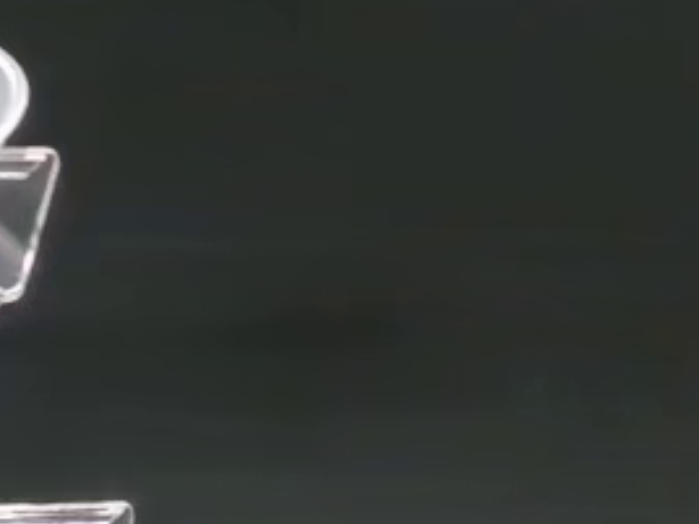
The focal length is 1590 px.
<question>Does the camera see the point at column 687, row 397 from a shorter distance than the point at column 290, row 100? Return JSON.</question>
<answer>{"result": true}</answer>
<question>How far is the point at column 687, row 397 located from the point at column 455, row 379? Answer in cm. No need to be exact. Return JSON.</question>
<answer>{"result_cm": 10}</answer>
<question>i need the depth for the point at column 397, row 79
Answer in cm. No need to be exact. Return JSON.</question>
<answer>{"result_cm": 90}</answer>
